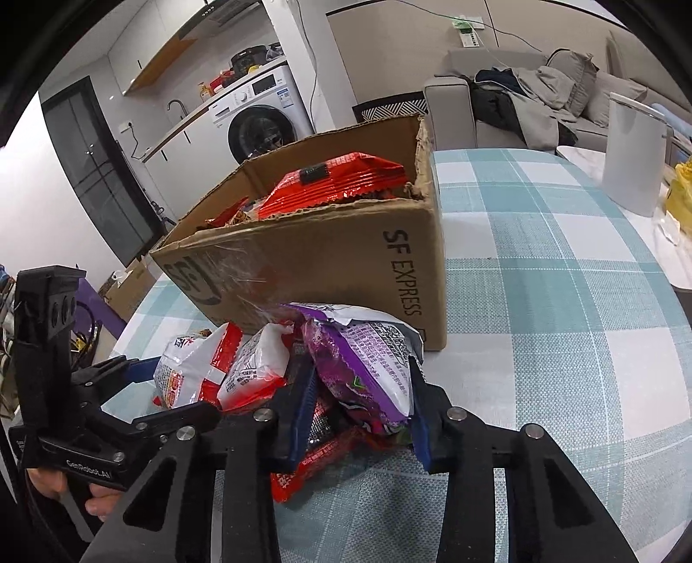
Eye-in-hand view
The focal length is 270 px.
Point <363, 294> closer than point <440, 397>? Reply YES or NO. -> NO
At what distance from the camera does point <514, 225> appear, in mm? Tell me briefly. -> Depth: 235 millimetres.
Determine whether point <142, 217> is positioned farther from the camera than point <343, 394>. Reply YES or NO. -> YES
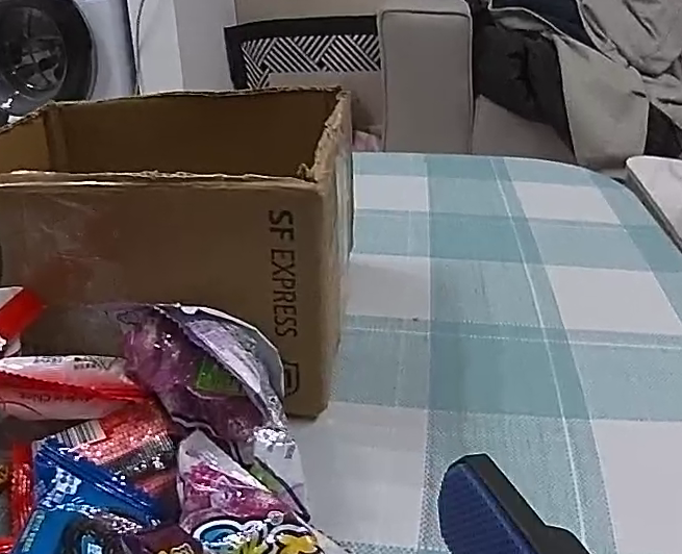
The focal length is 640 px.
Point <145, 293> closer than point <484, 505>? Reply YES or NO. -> NO
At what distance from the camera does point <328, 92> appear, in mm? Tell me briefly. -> Depth: 384 millimetres.
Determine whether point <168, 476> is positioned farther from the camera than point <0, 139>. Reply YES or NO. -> NO
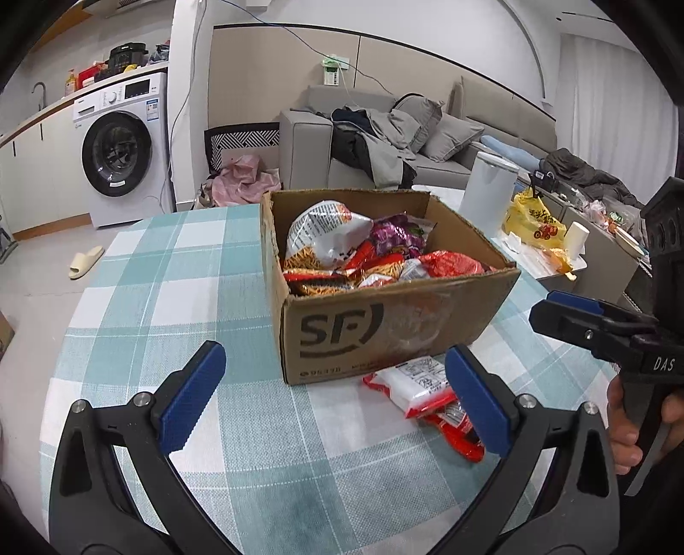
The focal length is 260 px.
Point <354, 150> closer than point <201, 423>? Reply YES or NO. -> NO
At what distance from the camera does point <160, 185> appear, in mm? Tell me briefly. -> Depth: 1428 millimetres.
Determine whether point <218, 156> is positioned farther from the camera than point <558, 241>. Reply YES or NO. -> YES
